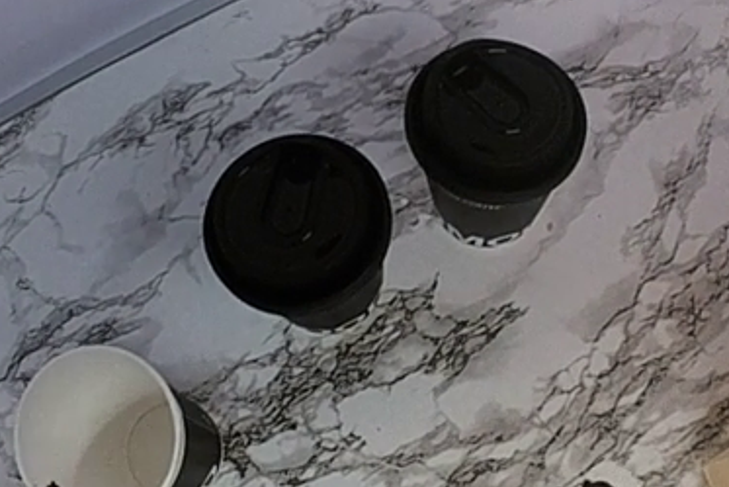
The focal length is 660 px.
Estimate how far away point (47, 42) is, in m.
0.516
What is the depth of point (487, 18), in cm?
47.0
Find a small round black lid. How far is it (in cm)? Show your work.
Pixel: (495, 114)
Endpoints: (405, 121), (585, 121)
Apparent size = 585 - 405 = 180 px
Actual size ≈ 8.7 cm
Depth = focal length · actual size / apparent size = 660 · 8.7 / 180 = 31.9 cm
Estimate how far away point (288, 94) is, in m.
0.472
